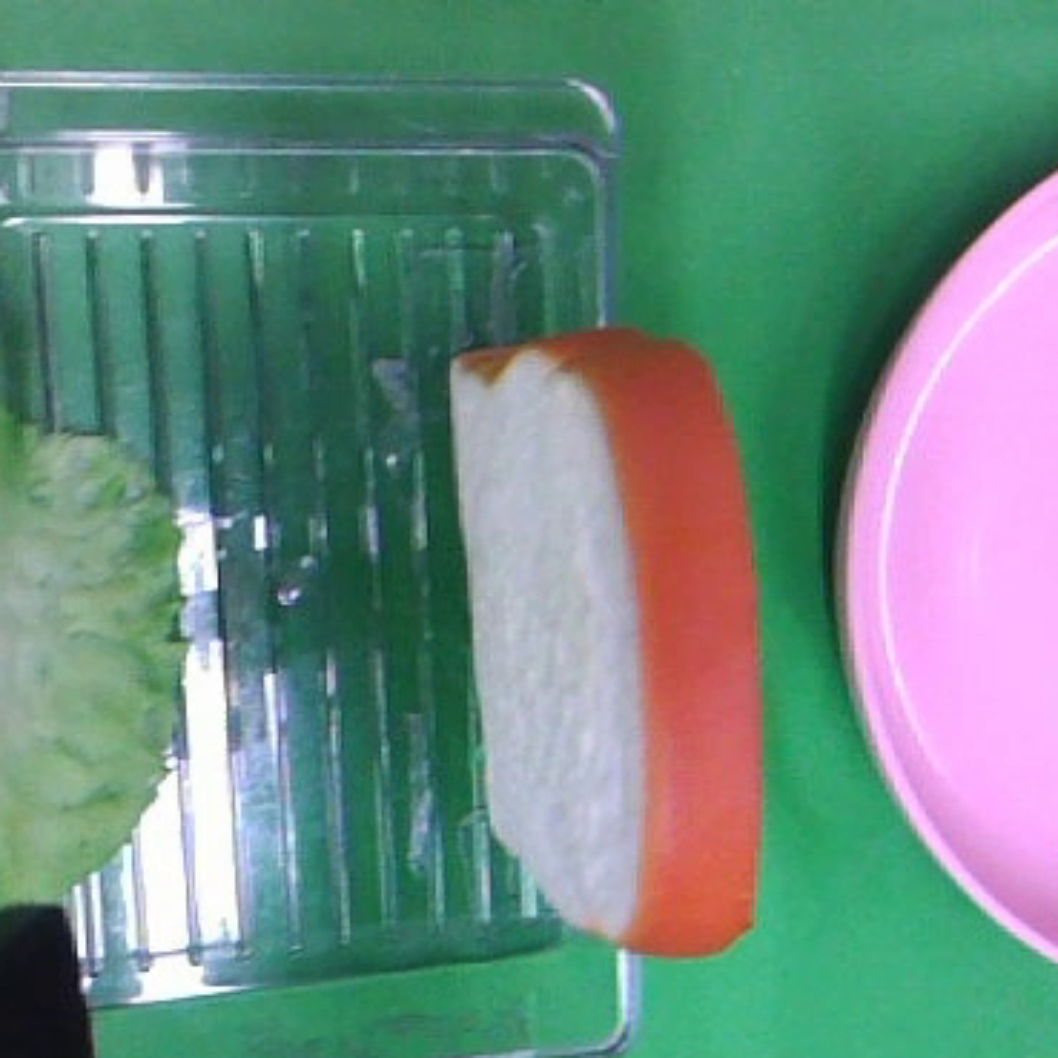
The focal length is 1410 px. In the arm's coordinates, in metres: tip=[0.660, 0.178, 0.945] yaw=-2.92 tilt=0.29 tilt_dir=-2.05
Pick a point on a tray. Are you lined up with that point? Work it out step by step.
Tray: pixel (233, 273)
Where the gripper would land: (435, 631)
Offset right in the image ≈ -0.043 m
Offset up in the image ≈ 0.079 m
Image right, in the arm's axes = (cos(yaw), sin(yaw)) = (cos(-2.92), sin(-2.92)) = (-0.976, -0.220)
Image up, in the arm's axes = (-sin(yaw), cos(yaw)) = (0.220, -0.976)
Move = offset right × image right + offset up × image up = -0.043 × (-0.976, -0.220) + 0.079 × (0.220, -0.976) = (0.059, -0.068) m
Target = tip + move = (0.660, 0.178) + (0.059, -0.068) = (0.719, 0.110) m
Distance to move = √(0.059² + (-0.068)²) = 0.090 m
Lined up (within 0.02 m)? 0.090 ≥ 0.02, so no
